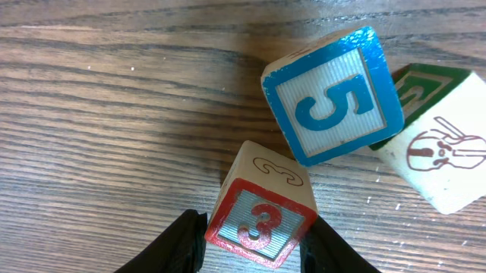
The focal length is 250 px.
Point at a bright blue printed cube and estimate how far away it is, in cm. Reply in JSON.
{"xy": [329, 91], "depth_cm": 6.4}
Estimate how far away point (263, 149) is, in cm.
10.2
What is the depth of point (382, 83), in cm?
6.2
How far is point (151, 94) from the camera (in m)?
0.103
